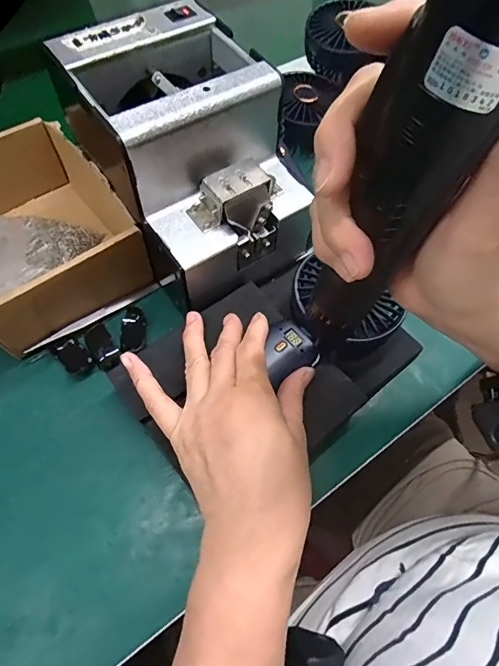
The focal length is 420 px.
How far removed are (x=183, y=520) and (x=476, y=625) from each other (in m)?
0.18

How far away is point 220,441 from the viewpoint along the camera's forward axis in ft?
0.79

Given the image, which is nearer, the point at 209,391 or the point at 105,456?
the point at 209,391

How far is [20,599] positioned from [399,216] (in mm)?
313

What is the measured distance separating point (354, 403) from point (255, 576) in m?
0.14

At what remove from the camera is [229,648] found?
0.664 feet

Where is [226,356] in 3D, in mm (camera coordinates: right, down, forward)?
(-15, 16, 280)

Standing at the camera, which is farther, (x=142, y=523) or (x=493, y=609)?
(x=142, y=523)

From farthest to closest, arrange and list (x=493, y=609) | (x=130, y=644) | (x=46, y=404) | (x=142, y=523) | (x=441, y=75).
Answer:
(x=46, y=404) > (x=142, y=523) > (x=130, y=644) > (x=493, y=609) > (x=441, y=75)

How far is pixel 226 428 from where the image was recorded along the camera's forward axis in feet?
0.79

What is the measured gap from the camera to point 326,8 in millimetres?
461

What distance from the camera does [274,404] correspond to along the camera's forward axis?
0.25 meters

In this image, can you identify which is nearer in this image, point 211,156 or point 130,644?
point 130,644

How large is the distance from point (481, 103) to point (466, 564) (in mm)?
268

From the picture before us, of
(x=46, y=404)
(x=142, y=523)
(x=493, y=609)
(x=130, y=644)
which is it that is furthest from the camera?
(x=46, y=404)

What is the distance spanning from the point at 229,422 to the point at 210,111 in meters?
0.20

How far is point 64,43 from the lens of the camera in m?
0.30

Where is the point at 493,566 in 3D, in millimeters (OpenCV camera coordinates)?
(146, 139, 249)

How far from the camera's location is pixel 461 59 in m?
0.11

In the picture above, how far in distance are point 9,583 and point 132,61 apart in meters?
0.37

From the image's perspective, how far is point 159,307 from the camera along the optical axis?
39.5cm

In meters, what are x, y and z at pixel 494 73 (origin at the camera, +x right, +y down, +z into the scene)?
(0.064, -0.068, 0.111)

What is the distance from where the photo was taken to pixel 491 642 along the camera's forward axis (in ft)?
0.66
